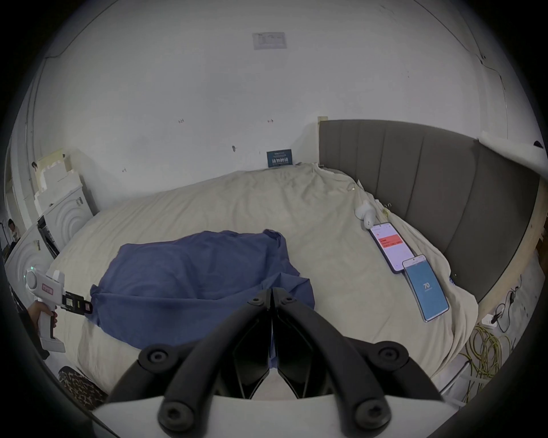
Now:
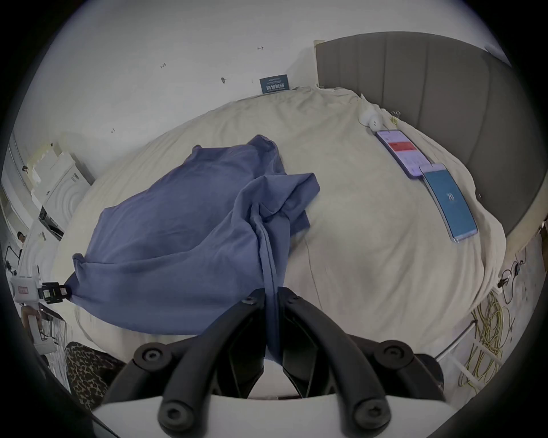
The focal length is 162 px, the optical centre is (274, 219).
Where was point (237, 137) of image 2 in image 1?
[249, 223]
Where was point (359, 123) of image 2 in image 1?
[355, 216]
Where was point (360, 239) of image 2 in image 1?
[348, 331]
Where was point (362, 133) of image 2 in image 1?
[357, 229]
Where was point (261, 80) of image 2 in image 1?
[268, 153]
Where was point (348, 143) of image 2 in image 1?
[345, 242]
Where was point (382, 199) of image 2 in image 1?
[368, 298]
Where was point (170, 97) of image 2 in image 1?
[183, 154]
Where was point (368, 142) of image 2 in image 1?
[362, 240]
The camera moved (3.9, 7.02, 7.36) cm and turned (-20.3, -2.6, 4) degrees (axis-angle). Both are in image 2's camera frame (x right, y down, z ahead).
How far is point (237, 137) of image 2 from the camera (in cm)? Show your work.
In image 1: (249, 223)
Lens distortion: too large to triangulate
Depth by eye ≈ 39.3 cm
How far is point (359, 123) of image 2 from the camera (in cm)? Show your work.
In image 1: (355, 216)
Lens distortion: too large to triangulate
Depth by eye ≈ 33.4 cm
